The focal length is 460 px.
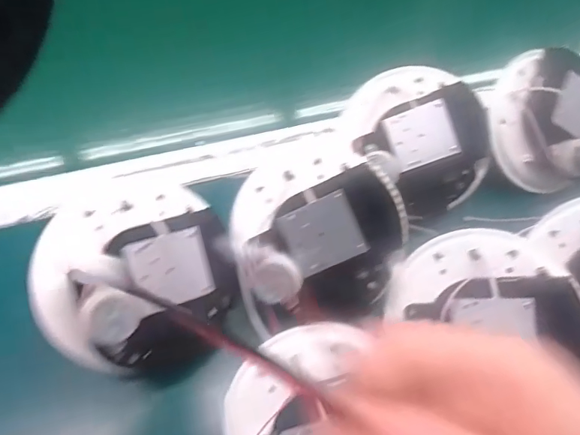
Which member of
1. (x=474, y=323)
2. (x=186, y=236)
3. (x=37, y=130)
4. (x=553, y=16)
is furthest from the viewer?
(x=37, y=130)

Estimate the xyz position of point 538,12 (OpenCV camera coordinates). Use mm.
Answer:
(490, -405, 888)

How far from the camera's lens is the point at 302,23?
3.835 feet

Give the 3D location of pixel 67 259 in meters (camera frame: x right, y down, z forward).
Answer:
(-0.136, 0.026, 0.291)

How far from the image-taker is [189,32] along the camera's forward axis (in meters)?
1.216

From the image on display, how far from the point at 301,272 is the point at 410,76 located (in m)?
0.192

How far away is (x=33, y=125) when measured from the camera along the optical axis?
1.083 meters

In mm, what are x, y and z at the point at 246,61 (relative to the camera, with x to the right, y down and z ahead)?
(-115, -417, 1238)

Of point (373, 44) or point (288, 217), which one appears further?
point (373, 44)

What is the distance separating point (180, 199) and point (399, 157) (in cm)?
17.1

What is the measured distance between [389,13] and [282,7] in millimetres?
265

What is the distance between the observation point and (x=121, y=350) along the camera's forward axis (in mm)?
286

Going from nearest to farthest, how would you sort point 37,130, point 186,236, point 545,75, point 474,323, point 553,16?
point 474,323
point 186,236
point 545,75
point 553,16
point 37,130

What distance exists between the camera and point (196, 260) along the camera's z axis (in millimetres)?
308

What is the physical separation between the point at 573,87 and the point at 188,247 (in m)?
0.335

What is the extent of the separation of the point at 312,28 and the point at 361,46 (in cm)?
13.3

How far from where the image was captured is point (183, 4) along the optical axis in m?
1.174

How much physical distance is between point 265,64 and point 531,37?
64.5 centimetres

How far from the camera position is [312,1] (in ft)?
3.715

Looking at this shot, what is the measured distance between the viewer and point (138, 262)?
0.948 feet

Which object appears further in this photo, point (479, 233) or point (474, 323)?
point (479, 233)

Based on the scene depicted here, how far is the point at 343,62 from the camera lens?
3.930 feet
